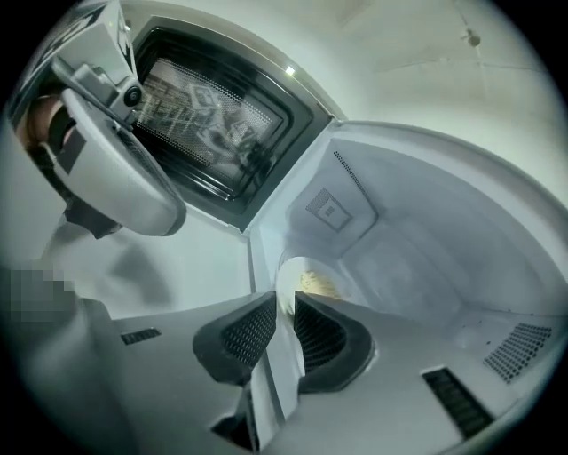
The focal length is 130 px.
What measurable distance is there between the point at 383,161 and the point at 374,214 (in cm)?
22.2

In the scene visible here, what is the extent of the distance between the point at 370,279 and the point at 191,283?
341mm

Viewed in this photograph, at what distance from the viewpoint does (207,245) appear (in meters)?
0.177

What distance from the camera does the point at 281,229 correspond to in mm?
240

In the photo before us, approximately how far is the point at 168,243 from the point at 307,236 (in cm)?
24.4

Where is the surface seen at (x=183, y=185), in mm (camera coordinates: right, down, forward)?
(-154, -63, 173)

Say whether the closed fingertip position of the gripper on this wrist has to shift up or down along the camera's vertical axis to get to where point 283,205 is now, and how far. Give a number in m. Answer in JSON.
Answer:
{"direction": "up", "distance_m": 0.086}

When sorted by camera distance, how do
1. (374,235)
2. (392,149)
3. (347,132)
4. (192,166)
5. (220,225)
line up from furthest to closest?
(374,235) → (220,225) → (192,166) → (347,132) → (392,149)

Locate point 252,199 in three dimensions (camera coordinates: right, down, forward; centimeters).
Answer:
(-5.0, -4.3, 20.8)

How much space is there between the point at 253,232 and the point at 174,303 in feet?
0.508

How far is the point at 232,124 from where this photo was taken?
0.155m

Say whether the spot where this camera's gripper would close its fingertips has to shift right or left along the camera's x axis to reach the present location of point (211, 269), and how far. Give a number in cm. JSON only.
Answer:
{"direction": "left", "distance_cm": 8.6}

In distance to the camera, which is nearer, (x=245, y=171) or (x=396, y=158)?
(x=396, y=158)

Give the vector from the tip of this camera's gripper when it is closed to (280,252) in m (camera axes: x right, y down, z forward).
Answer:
(0.001, -0.013, 0.093)

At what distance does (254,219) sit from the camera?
227 millimetres

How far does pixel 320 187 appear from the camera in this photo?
0.228 m

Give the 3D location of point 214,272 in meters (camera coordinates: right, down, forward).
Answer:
(-0.089, 0.059, 0.156)

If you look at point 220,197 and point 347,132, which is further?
point 220,197

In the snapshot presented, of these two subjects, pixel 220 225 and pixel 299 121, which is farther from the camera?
pixel 220 225

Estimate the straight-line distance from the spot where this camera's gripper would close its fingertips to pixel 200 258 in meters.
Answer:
0.114

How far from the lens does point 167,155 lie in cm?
15.0

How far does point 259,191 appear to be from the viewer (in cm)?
20.3

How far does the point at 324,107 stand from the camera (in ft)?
0.483

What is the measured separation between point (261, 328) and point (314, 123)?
0.779 ft

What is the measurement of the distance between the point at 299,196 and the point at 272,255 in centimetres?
10.2

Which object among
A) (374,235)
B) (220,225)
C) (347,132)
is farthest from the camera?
(374,235)

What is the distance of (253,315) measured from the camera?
75 millimetres
